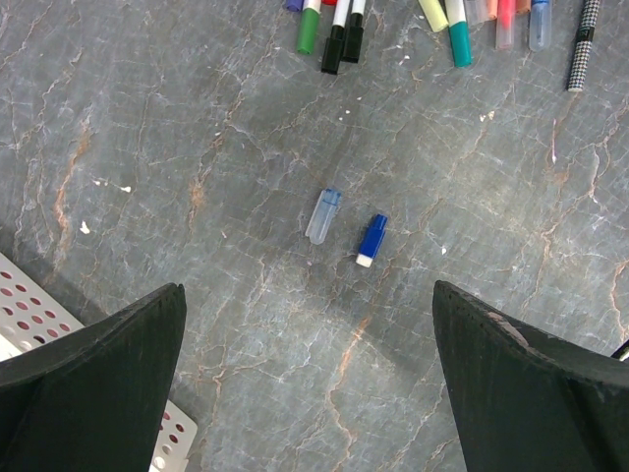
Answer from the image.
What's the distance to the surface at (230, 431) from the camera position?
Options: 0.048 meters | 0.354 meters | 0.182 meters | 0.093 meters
0.354 meters

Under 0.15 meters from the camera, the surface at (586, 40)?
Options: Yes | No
No

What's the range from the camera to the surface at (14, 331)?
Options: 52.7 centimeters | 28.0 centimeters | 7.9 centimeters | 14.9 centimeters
28.0 centimeters

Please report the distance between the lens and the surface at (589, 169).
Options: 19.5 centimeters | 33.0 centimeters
33.0 centimeters

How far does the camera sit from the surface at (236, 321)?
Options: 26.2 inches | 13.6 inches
13.6 inches

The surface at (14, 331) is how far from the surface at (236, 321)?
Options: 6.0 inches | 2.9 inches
6.0 inches

